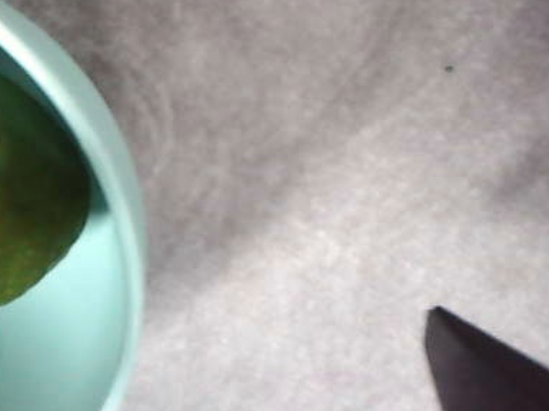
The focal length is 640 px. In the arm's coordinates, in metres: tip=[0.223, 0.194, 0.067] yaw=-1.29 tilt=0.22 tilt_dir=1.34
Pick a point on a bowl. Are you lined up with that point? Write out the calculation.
Bowl: pixel (113, 193)
Going straight down, the gripper lands at: (243, 245)
Gap right in the picture ≈ -0.014 m
Gap up in the picture ≈ 0.032 m
Picture right, in the arm's axes = (cos(yaw), sin(yaw)) = (cos(-1.29), sin(-1.29)) = (0.277, -0.961)
Picture up, in the arm's axes = (-sin(yaw), cos(yaw)) = (0.961, 0.277)
Move = gap right * picture right + gap up * picture up = -0.014 * (0.277, -0.961) + 0.032 * (0.961, 0.277) = (0.027, 0.022) m
New position = tip + move = (0.223, 0.194) + (0.027, 0.022) = (0.250, 0.216) m
Distance to move = sqrt(0.027^2 + 0.022^2) = 0.035 m
Lined up (within 0.02 m)? 0.035 >= 0.02, so no
